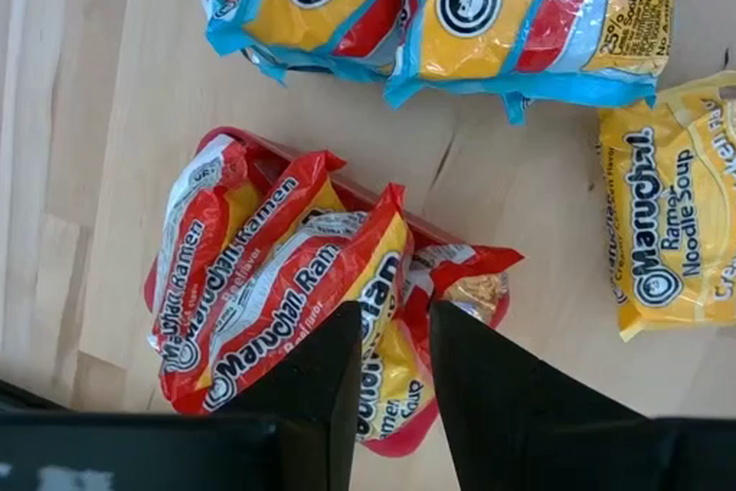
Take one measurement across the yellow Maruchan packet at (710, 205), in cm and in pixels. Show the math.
Real size ≈ 12.8 cm
Edges: (700, 81), (721, 324)
Size in the image = √((721 − 700)² + (324 − 81)²) = 244 px
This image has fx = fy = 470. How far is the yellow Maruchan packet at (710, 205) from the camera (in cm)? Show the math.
Depth = focal length × real size / size in the image = 470 × 12.8 / 244 = 24.7 cm
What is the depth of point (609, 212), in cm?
26.3
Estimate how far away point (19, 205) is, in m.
0.37
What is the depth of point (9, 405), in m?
0.39
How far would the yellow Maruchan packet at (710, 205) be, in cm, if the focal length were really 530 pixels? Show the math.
Depth = focal length × real size / size in the image = 530 × 12.8 / 244 = 27.8 cm
